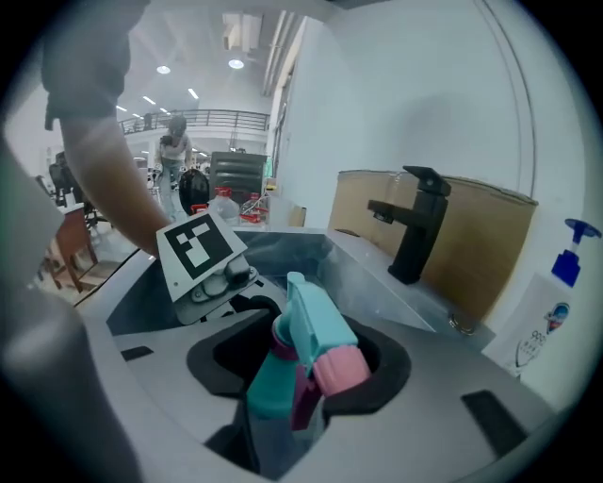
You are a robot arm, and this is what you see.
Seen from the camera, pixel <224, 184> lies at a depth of 45 in.
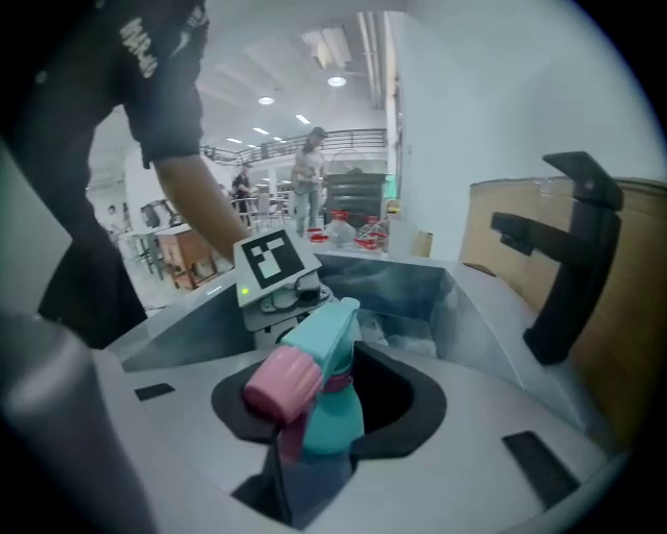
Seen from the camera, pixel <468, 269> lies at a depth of 10 in.
